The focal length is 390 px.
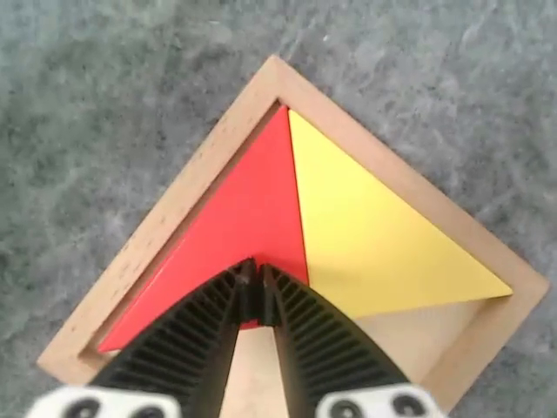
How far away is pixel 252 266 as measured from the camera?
12.1 centimetres

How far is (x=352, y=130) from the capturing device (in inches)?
4.90

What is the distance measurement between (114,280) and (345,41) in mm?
106

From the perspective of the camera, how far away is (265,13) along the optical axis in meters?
0.126

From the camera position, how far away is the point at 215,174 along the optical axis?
12.3 centimetres

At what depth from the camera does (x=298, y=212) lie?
12.5cm

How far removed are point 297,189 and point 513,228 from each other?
8.0cm

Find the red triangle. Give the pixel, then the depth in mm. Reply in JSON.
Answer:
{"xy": [235, 226], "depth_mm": 125}

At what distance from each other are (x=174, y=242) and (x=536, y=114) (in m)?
0.129

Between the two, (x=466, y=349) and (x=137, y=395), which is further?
(x=466, y=349)

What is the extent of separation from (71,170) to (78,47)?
1.50 inches

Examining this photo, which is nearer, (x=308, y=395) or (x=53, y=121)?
(x=308, y=395)

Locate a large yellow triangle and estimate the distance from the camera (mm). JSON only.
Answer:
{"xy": [375, 236], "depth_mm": 127}

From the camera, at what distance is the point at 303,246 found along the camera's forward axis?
5.00 inches

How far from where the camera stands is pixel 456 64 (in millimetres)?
132

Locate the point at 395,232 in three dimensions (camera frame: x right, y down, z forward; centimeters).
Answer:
(3.9, 0.9, 12.7)

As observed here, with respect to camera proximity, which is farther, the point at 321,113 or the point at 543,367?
the point at 543,367

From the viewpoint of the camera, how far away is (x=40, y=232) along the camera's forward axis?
12.8 centimetres

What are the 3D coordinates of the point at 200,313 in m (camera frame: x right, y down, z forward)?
(-0.019, 0.028, 0.100)
